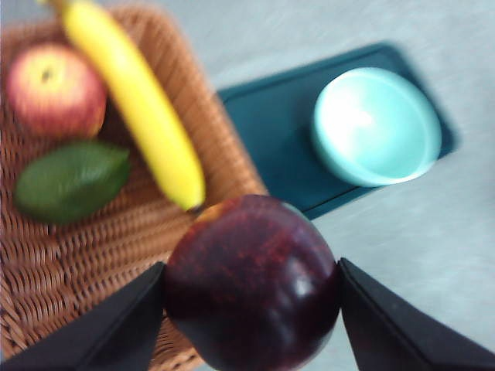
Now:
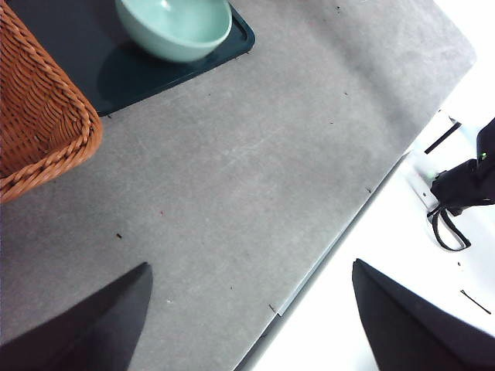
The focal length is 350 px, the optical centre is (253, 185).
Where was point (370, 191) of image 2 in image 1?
out of view
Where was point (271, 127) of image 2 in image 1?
[464, 256]
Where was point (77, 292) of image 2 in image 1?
out of view
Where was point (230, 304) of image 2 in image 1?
out of view
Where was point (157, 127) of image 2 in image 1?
[338, 246]
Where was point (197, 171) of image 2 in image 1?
hidden
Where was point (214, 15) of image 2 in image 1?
[427, 129]
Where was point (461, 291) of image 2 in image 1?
out of view
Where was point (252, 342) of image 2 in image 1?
out of view
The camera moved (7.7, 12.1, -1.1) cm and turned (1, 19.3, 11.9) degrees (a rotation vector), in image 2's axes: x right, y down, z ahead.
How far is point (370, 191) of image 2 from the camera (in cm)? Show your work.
Match in image 1: out of view, so can't triangulate
Depth by eye ≈ 47.2 cm
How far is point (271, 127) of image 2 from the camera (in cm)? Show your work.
Match in image 1: (464, 256)
Lens distortion: small
With the camera's turn undone = (464, 256) rotated by (-1, -19.3, -11.9) degrees = (336, 225)
Parallax in y = 225 − 127 = 98 px
Pixels from centre = 225 − 185 = 40 px
Depth = (focal length × move down − pixels from centre × move ahead) ÷ parallax = (350 × 12.1 − 40 × (-1.1)) ÷ 98 = (4235 − (-44)) ÷ 98 = 4279 ÷ 98 = 43.7 cm
